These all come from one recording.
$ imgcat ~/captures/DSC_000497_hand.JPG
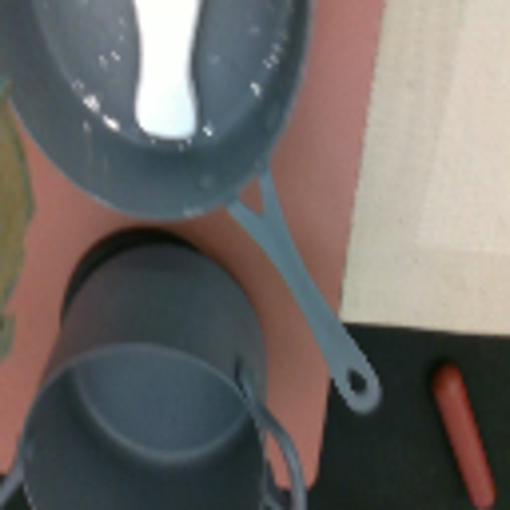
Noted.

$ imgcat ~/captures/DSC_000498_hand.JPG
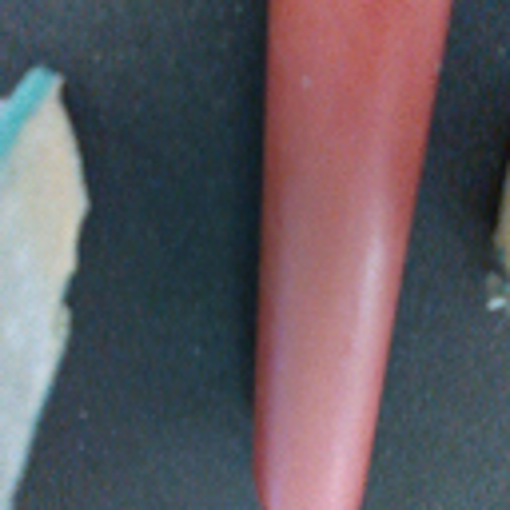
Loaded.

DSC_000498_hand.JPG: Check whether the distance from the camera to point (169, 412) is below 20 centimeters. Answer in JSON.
{"answer": true}
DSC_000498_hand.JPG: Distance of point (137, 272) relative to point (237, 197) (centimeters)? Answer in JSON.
{"answer_cm": 2.3}
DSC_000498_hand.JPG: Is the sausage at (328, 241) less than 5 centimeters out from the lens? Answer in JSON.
{"answer": false}
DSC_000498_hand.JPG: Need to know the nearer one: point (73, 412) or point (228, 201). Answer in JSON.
{"answer": "point (228, 201)"}
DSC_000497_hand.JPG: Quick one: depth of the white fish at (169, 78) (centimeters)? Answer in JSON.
{"answer_cm": 21.4}
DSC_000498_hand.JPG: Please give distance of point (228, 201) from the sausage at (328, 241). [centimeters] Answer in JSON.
{"answer_cm": 2.6}
